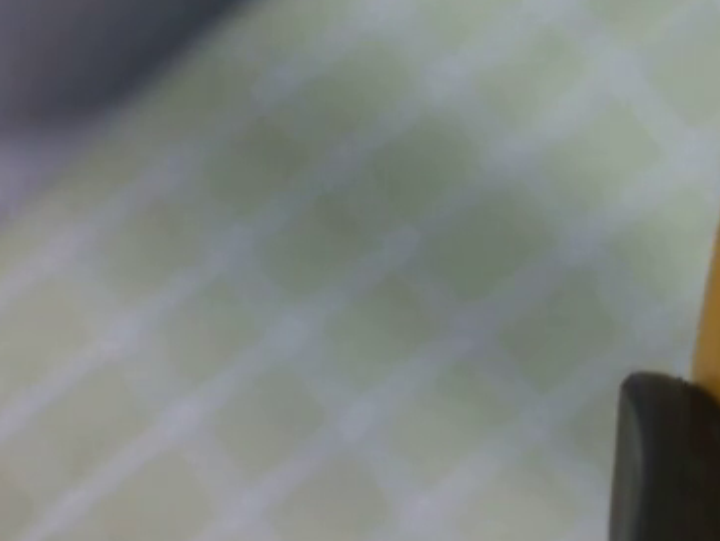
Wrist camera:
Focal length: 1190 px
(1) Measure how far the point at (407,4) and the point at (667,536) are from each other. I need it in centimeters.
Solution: roughly 33.2 centimeters
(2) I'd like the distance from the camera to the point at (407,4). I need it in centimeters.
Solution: roughly 39.6 centimeters
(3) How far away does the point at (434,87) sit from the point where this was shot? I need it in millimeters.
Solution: roughly 388 millimeters
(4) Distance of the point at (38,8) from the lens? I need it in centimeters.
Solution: roughly 49.7 centimeters
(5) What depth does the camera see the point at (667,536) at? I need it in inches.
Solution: roughly 3.2 inches
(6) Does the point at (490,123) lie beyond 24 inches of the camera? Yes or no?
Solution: no
